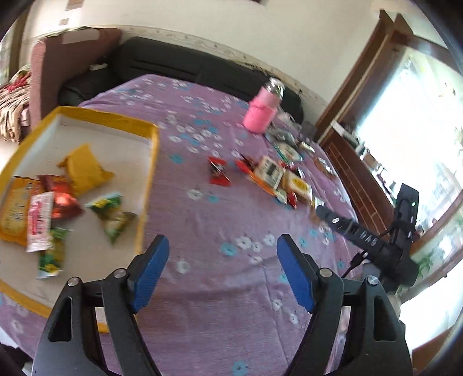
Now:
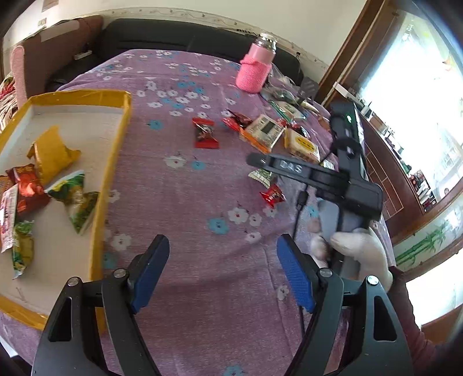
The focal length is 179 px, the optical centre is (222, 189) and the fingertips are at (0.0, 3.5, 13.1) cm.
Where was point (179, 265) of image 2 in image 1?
[197, 277]
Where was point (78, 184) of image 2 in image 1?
[118, 204]
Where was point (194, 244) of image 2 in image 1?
[209, 263]
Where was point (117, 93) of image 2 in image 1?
[145, 124]
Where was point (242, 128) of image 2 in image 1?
[251, 170]
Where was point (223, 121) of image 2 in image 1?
[234, 162]
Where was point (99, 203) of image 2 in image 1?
[139, 223]
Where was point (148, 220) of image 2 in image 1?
[174, 240]
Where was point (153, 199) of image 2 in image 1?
[177, 224]
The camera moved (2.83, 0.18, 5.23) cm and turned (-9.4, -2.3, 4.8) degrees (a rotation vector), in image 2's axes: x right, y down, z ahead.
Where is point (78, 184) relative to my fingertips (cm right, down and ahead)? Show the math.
Match in image 1: (118, 204)
Lens distortion: too large to triangulate
Depth by eye ≈ 12.9 cm
Right of the camera ≈ -13.8 cm
Down from the camera ≈ -0.5 cm
Offset = (right, down, depth) − fingertips = (-13.8, -0.5, 12.9) − (0.0, 3.5, 13.1) = (-13.8, -4.0, -0.2) cm
If I closed now, would that point be between the fingertips? no
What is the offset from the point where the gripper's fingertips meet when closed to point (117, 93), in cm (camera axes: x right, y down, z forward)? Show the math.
Match in image 1: (145, 124)
Lens distortion: too large to triangulate
Depth by eye ≈ 21.9 cm
Right of the camera ≈ -16.9 cm
Down from the camera ≈ -15.5 cm
Offset = (right, down, depth) − fingertips = (-16.9, -15.5, 21.9) − (0.0, 3.5, 13.1) = (-16.9, -19.0, 8.8) cm
If I closed now, would that point be between the fingertips? no
